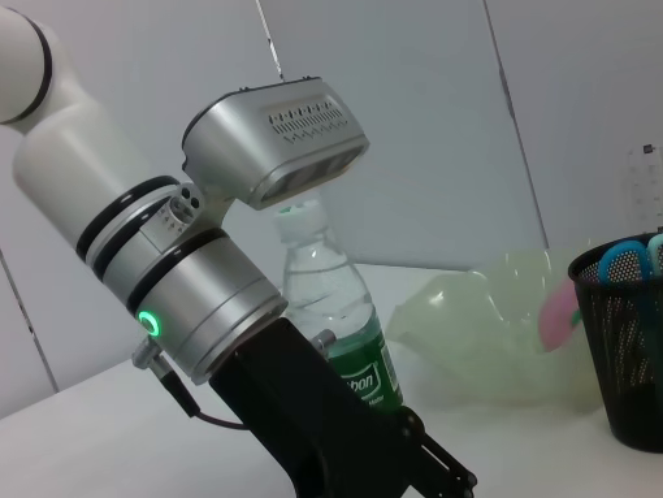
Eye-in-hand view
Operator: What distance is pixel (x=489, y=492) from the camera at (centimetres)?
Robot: Approximately 45.4 centimetres.
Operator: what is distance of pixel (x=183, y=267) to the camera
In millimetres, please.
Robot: Looks like 366 millimetres.
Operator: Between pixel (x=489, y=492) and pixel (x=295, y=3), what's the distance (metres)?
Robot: About 0.695 metres apart.
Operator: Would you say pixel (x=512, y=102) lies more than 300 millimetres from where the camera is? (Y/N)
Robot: Y
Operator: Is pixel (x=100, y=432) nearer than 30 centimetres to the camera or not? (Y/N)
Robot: N
